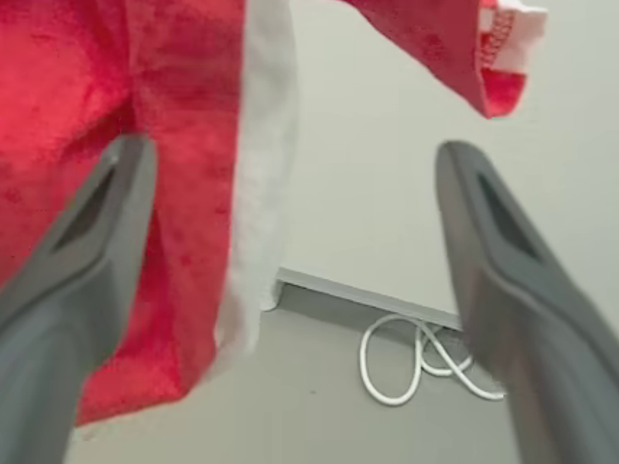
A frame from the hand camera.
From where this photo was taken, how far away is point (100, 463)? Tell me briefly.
Approximately 767mm.
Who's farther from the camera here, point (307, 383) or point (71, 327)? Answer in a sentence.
The more distant is point (307, 383).
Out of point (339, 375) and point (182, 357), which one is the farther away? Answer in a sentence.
That would be point (339, 375).
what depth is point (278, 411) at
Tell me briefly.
Somewhere near 828mm.
